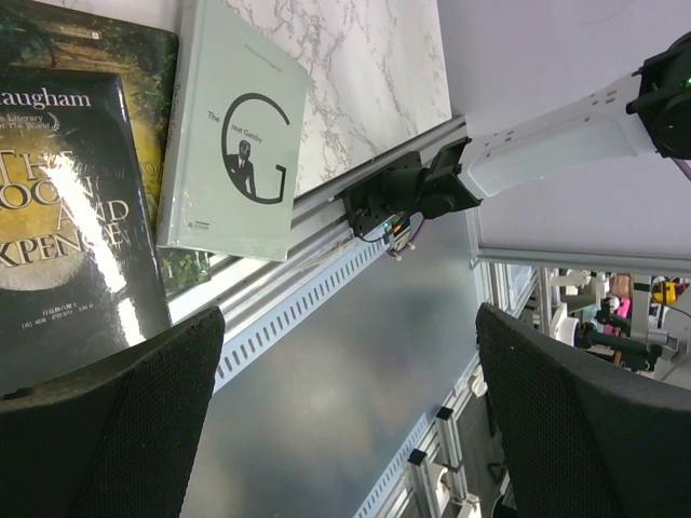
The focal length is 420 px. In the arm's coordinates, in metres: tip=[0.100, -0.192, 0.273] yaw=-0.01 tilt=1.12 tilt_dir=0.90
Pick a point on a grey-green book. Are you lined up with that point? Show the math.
Grey-green book: pixel (241, 89)
Spot straight below the gripper: (89, 270)
Offset right in the picture: about 0.134 m
Offset up in the picture: about 0.155 m
Picture right, in the arm's axes = (cos(yaw), sin(yaw)) = (cos(-0.01), sin(-0.01)) = (1.000, -0.010)
Picture up, in the arm's axes = (-sin(yaw), cos(yaw)) = (0.010, 1.000)
Move = offset right * picture right + offset up * picture up = 0.134 * (1.000, -0.010) + 0.155 * (0.010, 1.000) = (0.136, 0.154) m
New position = tip + move = (0.100, -0.192) + (0.136, 0.154) = (0.236, -0.038) m
Distance to move = sqrt(0.136^2 + 0.154^2) = 0.205 m
Lined up (within 0.02 m)? 0.205 >= 0.02, so no
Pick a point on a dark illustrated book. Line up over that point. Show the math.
Dark illustrated book: pixel (82, 296)
Spot straight below the gripper: (89, 270)
Offset right in the picture: about -0.005 m
Offset up in the picture: about -0.018 m
Picture right, in the arm's axes = (cos(yaw), sin(yaw)) = (cos(-0.01), sin(-0.01)) = (1.000, -0.010)
Picture up, in the arm's axes = (-sin(yaw), cos(yaw)) = (0.010, 1.000)
Move = offset right * picture right + offset up * picture up = -0.005 * (1.000, -0.010) + (-0.018) * (0.010, 1.000) = (-0.005, -0.018) m
New position = tip + move = (0.100, -0.192) + (-0.005, -0.018) = (0.095, -0.210) m
Distance to move = sqrt((-0.005)^2 + (-0.018)^2) = 0.019 m
Lined up before moving (within 0.02 m)? 0.019 < 0.02, so yes
